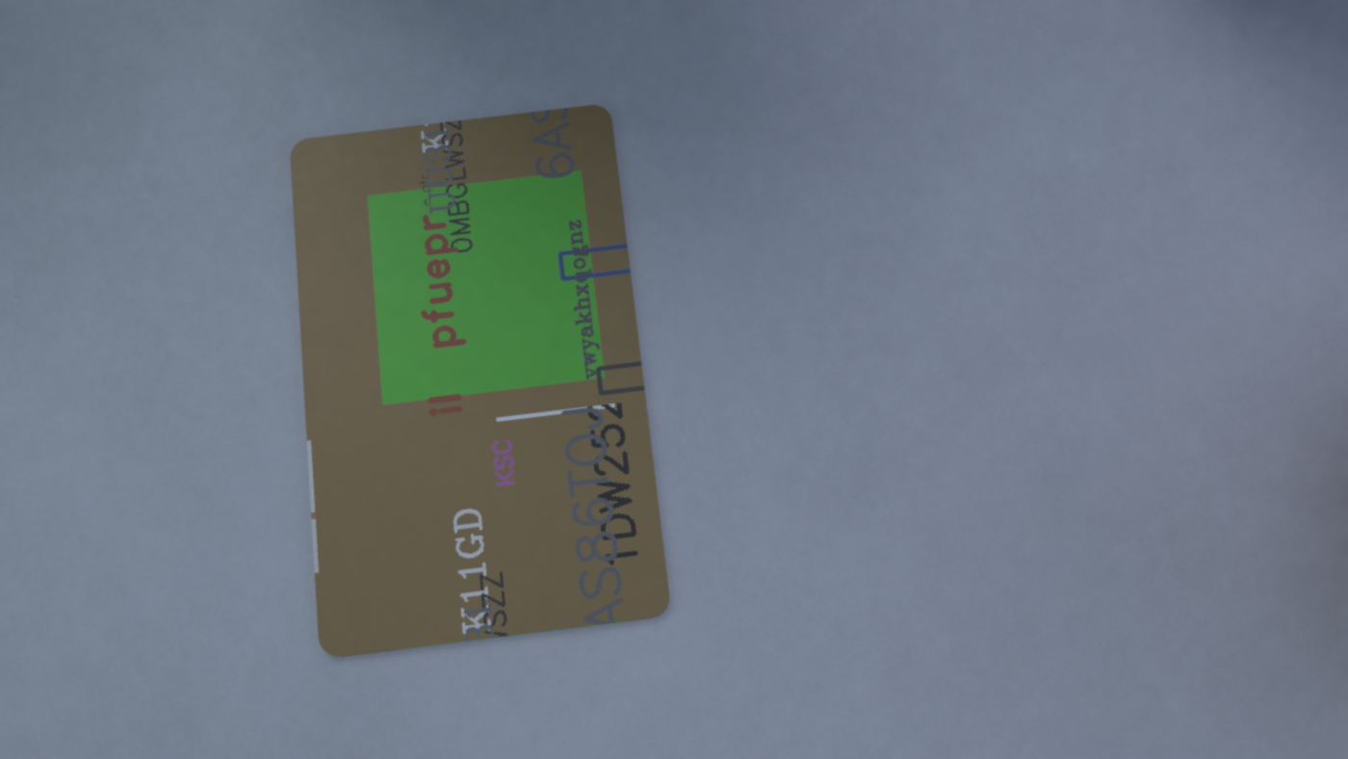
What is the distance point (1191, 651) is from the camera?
22.2 cm

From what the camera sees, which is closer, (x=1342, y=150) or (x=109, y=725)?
(x=109, y=725)

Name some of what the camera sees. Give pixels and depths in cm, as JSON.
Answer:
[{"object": "card", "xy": [473, 383], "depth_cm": 23.4}]

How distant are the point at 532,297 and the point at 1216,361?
110 mm

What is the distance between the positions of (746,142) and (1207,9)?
8.3cm

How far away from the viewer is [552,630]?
8.82 inches

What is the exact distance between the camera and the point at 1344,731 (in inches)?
8.63

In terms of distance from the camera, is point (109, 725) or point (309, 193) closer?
point (109, 725)

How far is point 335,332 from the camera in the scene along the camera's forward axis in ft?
0.775

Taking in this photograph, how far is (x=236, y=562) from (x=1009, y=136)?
0.143 meters

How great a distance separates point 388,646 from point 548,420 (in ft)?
0.139

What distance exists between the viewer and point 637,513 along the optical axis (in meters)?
0.228

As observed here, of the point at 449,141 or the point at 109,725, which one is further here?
the point at 449,141

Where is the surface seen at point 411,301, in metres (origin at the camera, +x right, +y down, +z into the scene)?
(-0.043, -0.013, 0.237)

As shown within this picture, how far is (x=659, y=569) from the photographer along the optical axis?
0.226 metres

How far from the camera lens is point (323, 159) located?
244mm

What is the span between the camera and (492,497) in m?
0.229

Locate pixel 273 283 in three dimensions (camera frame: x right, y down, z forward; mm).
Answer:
(-65, -16, 239)
